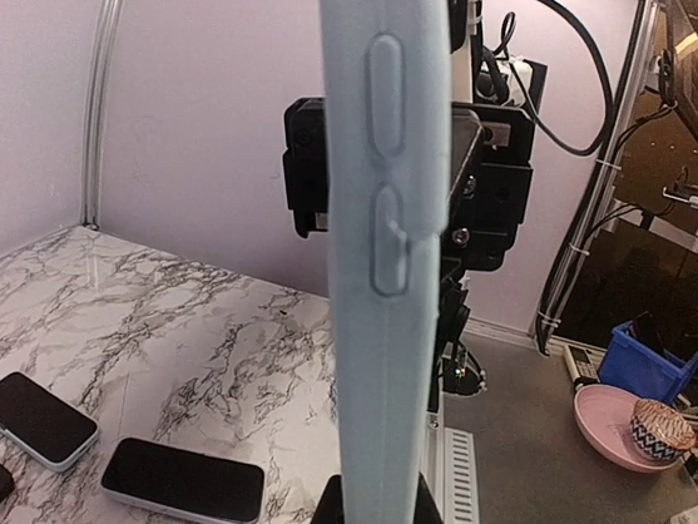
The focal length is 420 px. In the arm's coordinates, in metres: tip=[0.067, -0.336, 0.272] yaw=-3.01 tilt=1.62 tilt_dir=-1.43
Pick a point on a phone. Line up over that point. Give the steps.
Phone: at (197, 488)
Where the gripper would land: below the picture
Offset right in the picture ≈ -0.102 m
Offset up in the picture ≈ 0.161 m
Picture right, in the arm's axes = (cos(yaw), sin(yaw)) = (cos(-3.01), sin(-3.01)) = (-0.991, -0.131)
Picture up, in the arm's axes = (-sin(yaw), cos(yaw)) = (0.131, -0.991)
Move = offset right · picture right + offset up · picture up = -0.102 · (-0.991, -0.131) + 0.161 · (0.131, -0.991) = (0.122, -0.146) m
New position = tip + move = (0.067, -0.336) + (0.122, -0.146) = (0.189, -0.482) m
Length of the move = √(0.122² + (-0.146)²) = 0.190 m
Lined up already (within 0.02 m)? 0.190 ≥ 0.02, so no
